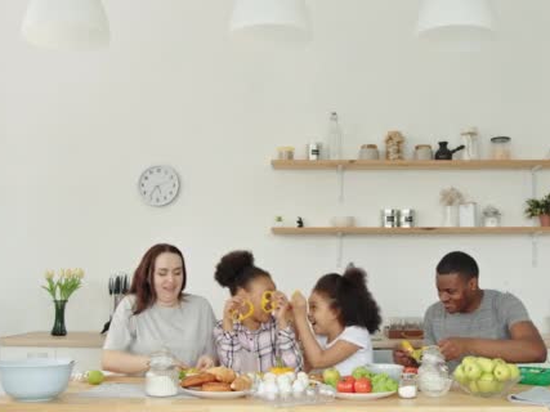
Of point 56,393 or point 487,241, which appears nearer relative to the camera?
point 56,393

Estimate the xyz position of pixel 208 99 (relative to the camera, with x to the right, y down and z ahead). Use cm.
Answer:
(-40, -64, 457)

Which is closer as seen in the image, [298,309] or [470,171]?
[298,309]

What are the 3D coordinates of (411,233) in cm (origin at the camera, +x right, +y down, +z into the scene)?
(79, 16, 439)

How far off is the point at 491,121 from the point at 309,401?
9.61ft

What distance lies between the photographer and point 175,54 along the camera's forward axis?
4617mm

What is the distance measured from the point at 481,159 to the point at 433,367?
250 centimetres

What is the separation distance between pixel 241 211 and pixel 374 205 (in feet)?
2.57

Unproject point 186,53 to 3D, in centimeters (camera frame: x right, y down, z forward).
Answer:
(-53, -92, 462)

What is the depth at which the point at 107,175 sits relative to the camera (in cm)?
456

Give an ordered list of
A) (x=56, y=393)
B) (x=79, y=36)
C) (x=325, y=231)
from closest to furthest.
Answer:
(x=56, y=393)
(x=79, y=36)
(x=325, y=231)

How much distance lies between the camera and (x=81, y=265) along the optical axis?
178 inches

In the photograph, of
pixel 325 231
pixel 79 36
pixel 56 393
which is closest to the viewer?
pixel 56 393

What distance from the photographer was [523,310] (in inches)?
113

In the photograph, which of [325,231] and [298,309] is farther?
[325,231]

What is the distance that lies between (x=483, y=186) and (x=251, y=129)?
1415 millimetres

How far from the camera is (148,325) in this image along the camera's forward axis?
9.91 feet

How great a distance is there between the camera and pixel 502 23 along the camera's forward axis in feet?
15.0

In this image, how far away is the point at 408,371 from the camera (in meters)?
2.24

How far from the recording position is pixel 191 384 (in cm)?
216

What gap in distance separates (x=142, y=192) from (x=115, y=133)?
15.6 inches

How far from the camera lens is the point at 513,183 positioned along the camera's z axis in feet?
14.6

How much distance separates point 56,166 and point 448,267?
2661mm
